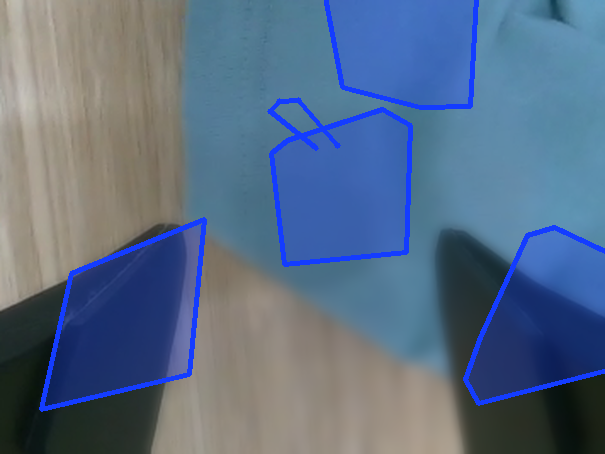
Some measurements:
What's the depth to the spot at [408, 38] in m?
Roughly 0.183 metres.
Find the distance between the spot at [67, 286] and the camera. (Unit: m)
0.108 metres from the camera.
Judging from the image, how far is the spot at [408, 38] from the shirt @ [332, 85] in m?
Somewhere around 0.025 metres.
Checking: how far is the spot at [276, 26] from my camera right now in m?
I'd estimate 0.175 metres.
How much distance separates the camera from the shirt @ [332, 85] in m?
The depth is 0.187 metres.
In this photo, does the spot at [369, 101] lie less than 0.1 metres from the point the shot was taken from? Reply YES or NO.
NO
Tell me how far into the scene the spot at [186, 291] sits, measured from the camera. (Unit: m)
0.196 metres from the camera.
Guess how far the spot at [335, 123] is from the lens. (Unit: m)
Looks like 0.188 metres.
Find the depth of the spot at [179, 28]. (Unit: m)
0.180 metres or so.
